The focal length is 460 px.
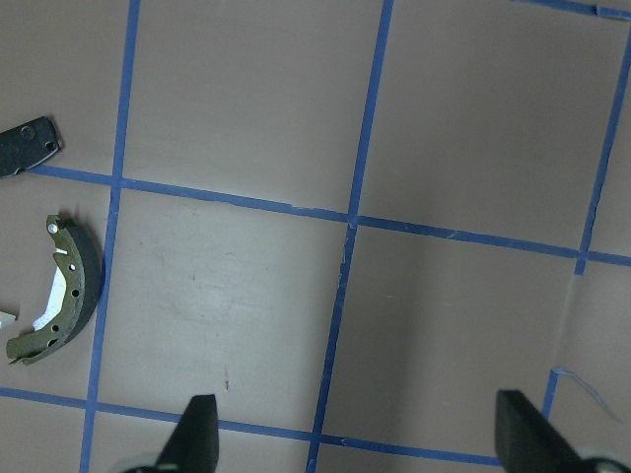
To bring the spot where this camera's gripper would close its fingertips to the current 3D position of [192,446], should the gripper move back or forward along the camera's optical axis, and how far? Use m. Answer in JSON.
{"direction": "back", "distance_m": 0.043}

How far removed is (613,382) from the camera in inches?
19.32

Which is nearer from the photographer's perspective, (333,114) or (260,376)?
(333,114)

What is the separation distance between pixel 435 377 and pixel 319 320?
0.138m

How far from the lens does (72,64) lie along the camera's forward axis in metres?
0.440

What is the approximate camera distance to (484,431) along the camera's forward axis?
0.493m

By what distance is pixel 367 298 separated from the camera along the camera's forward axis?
18.63 inches

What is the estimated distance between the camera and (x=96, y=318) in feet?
1.540

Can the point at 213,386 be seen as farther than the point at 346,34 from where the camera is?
Yes

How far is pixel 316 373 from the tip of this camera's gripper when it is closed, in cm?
33.3

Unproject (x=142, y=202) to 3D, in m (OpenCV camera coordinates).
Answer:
(-0.178, -0.033, 0.457)

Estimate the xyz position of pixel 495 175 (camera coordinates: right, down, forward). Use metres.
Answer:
(0.178, -0.061, 0.461)

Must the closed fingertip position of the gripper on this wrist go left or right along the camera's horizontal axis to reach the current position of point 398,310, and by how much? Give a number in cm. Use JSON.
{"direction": "right", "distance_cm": 7.0}

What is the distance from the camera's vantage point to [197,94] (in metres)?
0.446

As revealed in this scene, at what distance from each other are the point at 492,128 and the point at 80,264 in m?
0.426

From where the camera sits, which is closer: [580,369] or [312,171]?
[312,171]

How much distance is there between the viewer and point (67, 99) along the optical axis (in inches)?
17.48

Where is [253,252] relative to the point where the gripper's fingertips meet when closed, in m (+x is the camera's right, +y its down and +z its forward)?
(-0.079, -0.041, 0.305)

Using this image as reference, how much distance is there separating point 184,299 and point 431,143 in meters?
0.296

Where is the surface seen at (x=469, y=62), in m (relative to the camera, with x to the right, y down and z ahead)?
(0.147, -0.170, 0.448)

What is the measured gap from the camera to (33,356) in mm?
450

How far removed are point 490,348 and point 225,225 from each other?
0.306 metres

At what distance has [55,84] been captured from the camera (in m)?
0.442

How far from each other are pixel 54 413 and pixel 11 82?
13.40 inches

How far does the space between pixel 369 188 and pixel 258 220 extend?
0.381 feet
